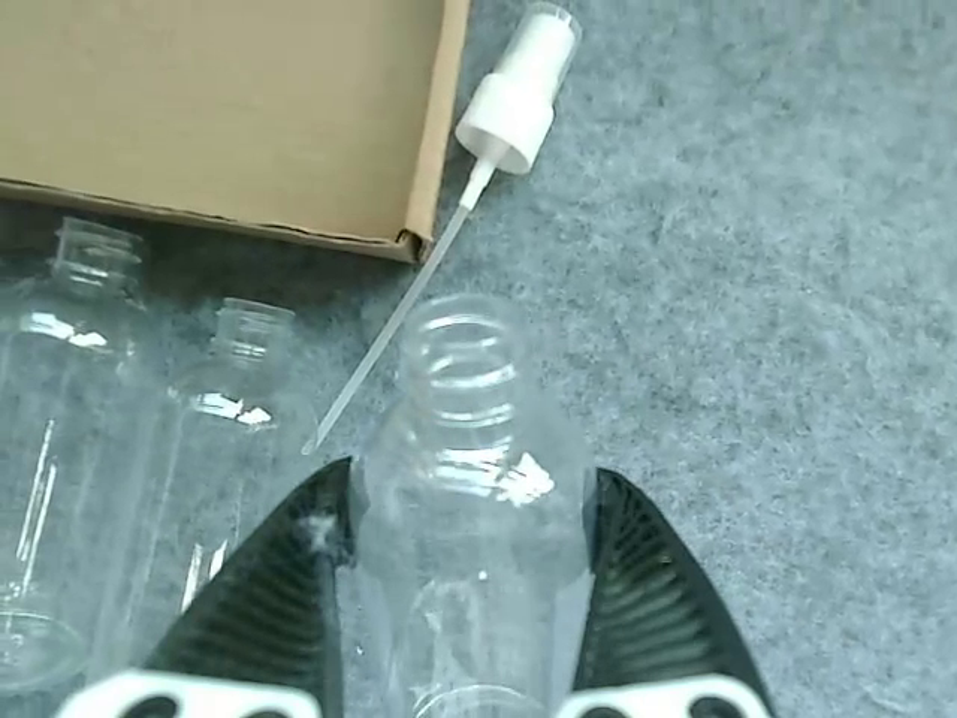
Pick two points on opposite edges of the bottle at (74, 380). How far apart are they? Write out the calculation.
Real size ≈ 12.6 cm
Endpoints: (74, 219), (74, 679)
Size in pixels = 679 - 219 = 460 px
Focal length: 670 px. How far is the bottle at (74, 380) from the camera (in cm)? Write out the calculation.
Depth = focal length * real size / size in pixels = 670 * 12.6 / 460 = 18.4 cm
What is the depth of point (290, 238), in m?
0.17
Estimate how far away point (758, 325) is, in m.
0.20
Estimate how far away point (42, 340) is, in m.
0.19
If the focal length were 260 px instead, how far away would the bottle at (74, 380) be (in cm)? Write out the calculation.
Depth = focal length * real size / size in pixels = 260 * 12.6 / 460 = 7.1 cm
